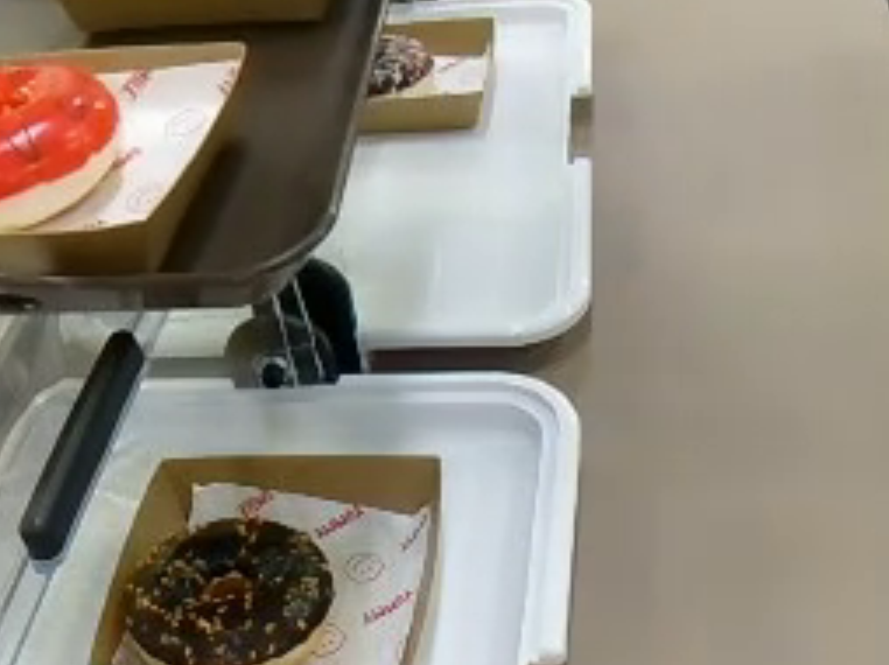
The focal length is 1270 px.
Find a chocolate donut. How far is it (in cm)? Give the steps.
Position in the image: (225, 596)
Edges: (120, 595), (334, 595)
Size in pixels = 334 - 120 = 214 px
True size: about 9.7 cm
Depth = focal length * true size / size in pixels = 1270 * 9.7 / 214 = 57.6 cm
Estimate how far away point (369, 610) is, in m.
0.567
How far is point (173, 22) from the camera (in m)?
0.586
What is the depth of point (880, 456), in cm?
59.9
